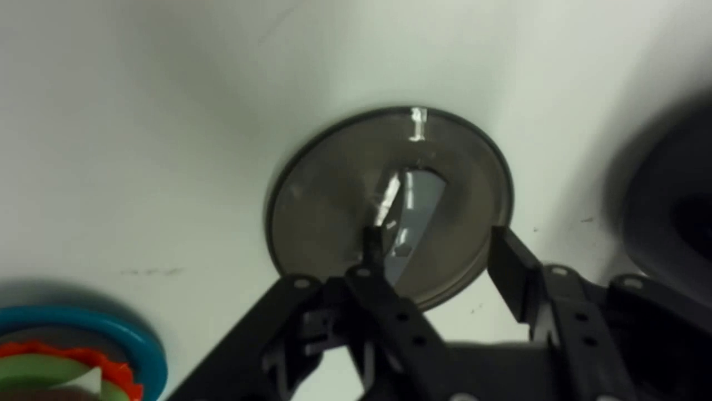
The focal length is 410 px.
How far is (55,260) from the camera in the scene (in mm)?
169

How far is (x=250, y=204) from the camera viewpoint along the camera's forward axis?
0.562 feet

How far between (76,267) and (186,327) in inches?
2.21

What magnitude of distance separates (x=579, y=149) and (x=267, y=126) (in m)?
0.138

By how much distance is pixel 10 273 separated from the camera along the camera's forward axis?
0.552 ft

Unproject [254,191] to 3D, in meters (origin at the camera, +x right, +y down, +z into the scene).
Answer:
(-0.043, -0.004, 0.168)

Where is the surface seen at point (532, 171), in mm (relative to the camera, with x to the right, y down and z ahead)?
(80, -14, 187)

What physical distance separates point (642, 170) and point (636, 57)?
4.9 cm

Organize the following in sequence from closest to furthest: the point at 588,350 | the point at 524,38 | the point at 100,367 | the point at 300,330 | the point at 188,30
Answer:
the point at 588,350 → the point at 300,330 → the point at 188,30 → the point at 524,38 → the point at 100,367

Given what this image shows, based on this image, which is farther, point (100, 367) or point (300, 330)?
point (100, 367)

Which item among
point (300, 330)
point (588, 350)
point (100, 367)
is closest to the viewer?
point (588, 350)

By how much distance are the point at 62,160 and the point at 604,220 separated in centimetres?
24.4

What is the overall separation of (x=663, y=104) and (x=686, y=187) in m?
0.040

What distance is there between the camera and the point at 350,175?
167 mm

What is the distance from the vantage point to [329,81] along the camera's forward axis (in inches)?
5.92

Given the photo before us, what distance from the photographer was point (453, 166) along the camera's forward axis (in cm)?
17.3

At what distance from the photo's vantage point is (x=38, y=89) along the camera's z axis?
0.444 feet

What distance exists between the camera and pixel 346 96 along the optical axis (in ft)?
0.507

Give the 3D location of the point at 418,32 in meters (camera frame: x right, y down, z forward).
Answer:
(0.022, -0.061, 0.147)

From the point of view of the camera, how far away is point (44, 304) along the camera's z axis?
0.548ft

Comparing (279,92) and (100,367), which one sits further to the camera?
(100,367)

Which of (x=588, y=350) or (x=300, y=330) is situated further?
(x=300, y=330)

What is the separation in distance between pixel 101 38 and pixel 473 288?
0.645 ft
